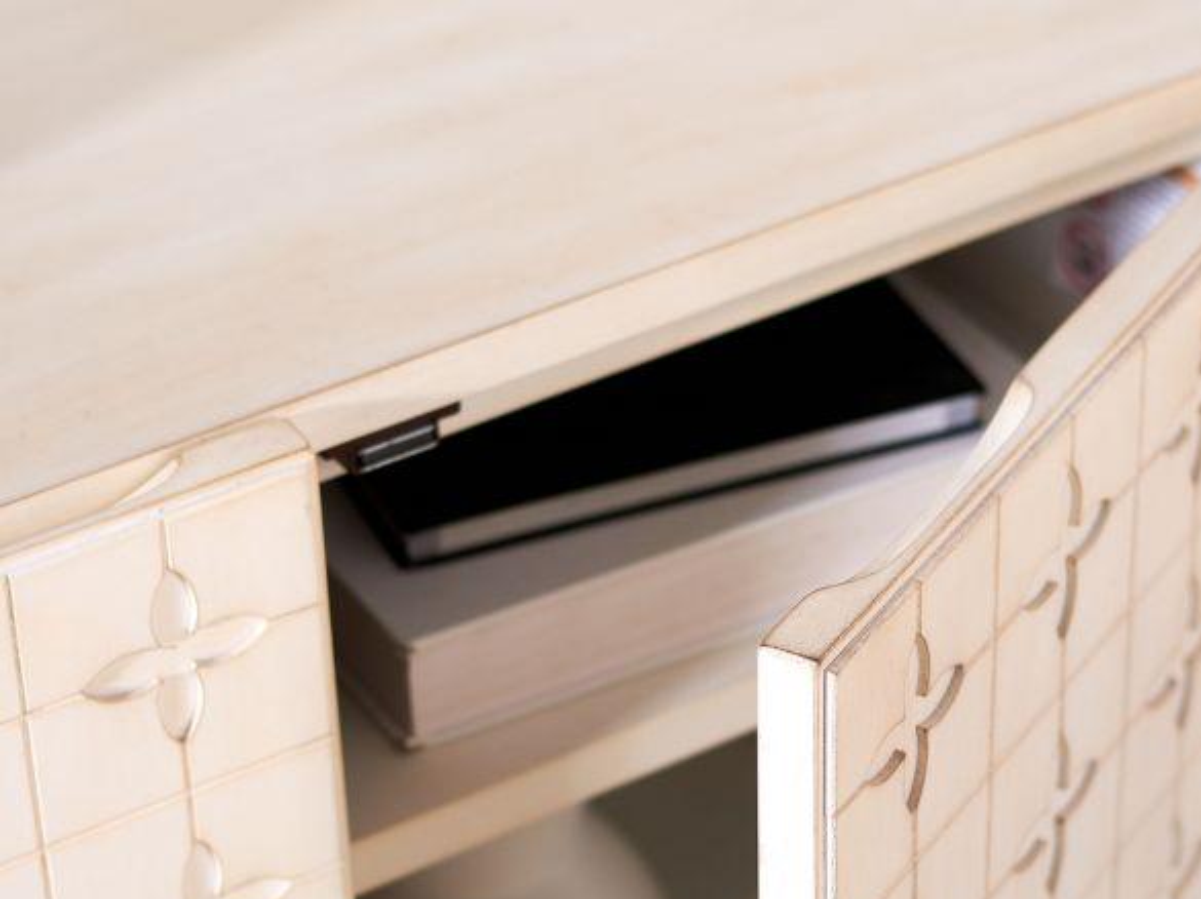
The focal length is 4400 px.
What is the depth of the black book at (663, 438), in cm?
162.4
